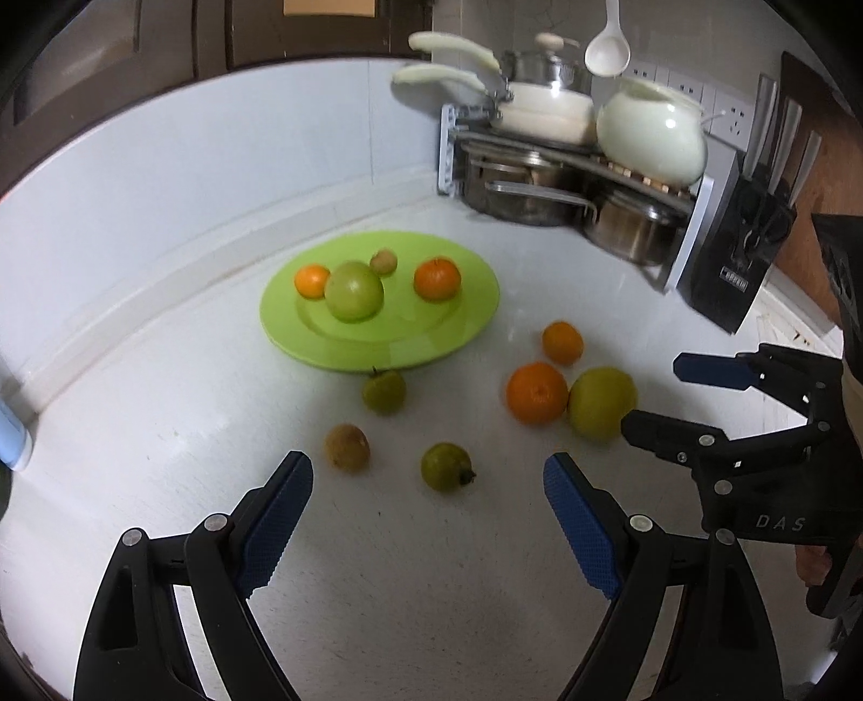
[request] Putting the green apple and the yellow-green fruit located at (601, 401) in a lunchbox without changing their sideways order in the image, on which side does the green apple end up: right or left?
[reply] Left
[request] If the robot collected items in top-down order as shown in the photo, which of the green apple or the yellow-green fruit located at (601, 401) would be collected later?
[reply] The yellow-green fruit
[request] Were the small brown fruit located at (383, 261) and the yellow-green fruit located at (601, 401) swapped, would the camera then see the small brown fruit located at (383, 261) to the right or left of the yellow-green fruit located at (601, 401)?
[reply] Right
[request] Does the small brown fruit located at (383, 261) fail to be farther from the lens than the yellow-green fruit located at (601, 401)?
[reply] No
